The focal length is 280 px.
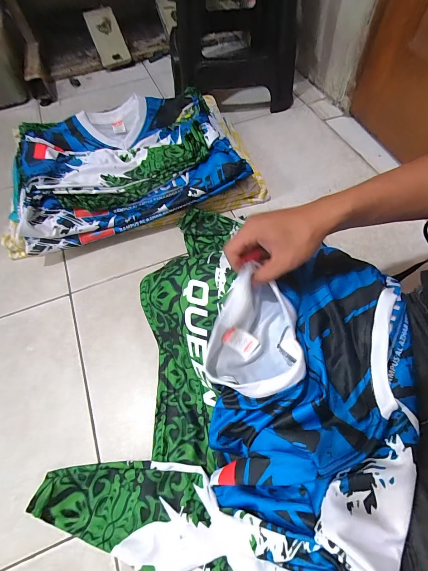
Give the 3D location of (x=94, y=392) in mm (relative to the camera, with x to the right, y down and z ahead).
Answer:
(-202, 182, 484)

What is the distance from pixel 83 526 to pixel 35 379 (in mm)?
240

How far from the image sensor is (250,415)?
1.205 ft

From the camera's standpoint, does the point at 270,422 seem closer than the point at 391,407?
No

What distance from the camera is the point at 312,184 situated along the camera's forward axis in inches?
28.22

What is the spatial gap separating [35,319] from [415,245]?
2.569ft

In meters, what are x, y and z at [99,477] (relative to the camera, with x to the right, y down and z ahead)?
(-0.169, 0.283, 0.420)

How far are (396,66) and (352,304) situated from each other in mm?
584

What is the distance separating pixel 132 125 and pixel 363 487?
79.8 cm

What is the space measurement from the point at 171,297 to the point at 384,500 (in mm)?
343

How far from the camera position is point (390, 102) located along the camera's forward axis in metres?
0.685

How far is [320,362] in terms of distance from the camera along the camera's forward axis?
348mm

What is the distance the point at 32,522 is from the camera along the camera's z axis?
1.315 feet

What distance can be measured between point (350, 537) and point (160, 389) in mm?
310

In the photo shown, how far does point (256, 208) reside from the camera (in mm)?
690

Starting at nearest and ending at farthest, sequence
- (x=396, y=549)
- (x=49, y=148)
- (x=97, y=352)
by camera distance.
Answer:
(x=396, y=549) → (x=97, y=352) → (x=49, y=148)

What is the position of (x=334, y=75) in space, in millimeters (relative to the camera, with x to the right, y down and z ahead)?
(341, -596, 809)

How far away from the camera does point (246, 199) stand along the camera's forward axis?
675 millimetres

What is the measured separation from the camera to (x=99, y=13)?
0.924 meters

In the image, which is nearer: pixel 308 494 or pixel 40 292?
pixel 308 494

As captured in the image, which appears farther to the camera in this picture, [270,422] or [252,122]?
[252,122]

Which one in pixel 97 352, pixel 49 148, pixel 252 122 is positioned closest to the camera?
pixel 97 352

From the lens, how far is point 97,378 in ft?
1.629
